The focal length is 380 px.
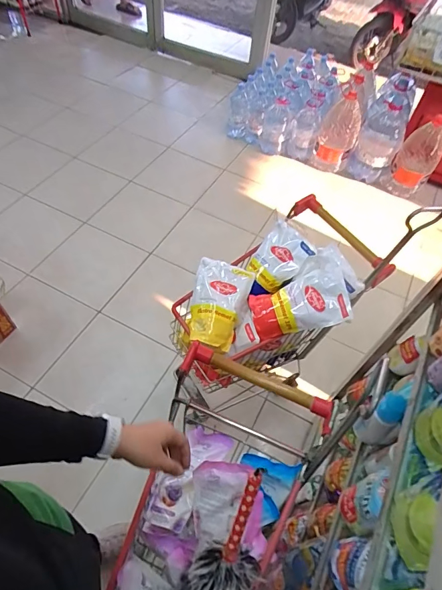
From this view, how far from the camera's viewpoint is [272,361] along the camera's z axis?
3.895 feet

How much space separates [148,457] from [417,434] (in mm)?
417

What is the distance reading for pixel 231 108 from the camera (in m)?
2.656

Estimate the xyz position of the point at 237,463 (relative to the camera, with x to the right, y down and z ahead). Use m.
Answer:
(0.034, 0.349, 0.777)

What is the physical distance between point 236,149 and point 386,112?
0.958m

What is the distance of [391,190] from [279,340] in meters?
1.868

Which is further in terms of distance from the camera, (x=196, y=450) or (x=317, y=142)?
(x=317, y=142)

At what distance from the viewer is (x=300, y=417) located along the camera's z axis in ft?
4.711

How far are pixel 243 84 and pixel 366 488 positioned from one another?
8.416 ft

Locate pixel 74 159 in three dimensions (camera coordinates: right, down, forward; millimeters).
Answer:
(-965, -887, 2490)

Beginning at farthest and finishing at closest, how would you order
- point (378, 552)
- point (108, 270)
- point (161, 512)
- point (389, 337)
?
point (108, 270)
point (389, 337)
point (161, 512)
point (378, 552)

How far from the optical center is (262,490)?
0.779 meters

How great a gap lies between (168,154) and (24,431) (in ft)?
7.485

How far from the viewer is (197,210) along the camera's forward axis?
217.4 centimetres

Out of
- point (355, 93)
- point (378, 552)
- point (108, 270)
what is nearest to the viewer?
point (378, 552)

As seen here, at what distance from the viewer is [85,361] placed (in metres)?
1.648

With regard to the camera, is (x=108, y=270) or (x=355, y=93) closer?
(x=108, y=270)

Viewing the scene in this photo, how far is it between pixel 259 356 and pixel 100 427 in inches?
24.23

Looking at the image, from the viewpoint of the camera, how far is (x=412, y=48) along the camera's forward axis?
213.1cm

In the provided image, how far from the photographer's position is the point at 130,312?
175.8cm

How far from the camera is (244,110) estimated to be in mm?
2502

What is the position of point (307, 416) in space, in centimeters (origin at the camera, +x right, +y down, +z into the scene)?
(32.7, 46.4, 143.0)

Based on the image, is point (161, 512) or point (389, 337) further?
point (389, 337)
